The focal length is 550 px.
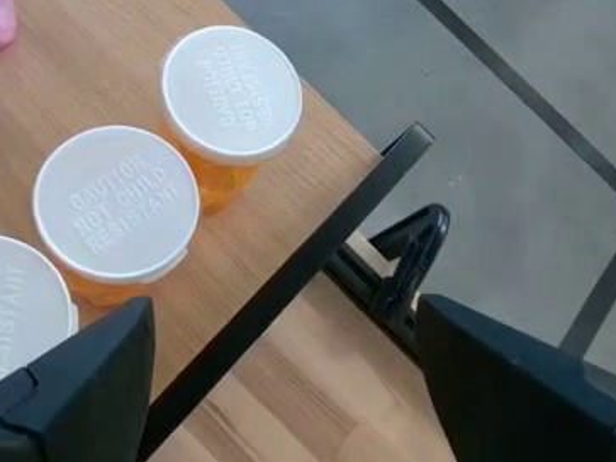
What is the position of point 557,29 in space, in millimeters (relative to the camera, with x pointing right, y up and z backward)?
(833, 681, -1946)

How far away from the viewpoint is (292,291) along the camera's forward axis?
0.192 metres

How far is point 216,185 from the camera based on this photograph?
7.43 inches

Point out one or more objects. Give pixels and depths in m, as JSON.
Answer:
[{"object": "orange bottles", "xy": [121, 223], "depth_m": 0.145}]

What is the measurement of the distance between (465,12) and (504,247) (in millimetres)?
782

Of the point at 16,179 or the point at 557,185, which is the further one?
the point at 557,185

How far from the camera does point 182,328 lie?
0.681 ft

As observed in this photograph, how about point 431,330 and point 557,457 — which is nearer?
point 557,457

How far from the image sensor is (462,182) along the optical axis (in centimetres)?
158.9

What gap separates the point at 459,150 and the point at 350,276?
4.308 feet

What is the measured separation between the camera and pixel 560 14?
198.0cm

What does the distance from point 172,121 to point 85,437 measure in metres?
0.111

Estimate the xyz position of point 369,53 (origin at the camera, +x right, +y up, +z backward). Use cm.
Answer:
(17.2, 51.5, -161.5)

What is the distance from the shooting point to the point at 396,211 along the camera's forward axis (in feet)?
4.859

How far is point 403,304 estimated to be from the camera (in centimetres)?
37.9

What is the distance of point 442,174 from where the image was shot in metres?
1.573

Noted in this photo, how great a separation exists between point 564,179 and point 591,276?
0.296 m

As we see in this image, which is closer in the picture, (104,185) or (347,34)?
(104,185)
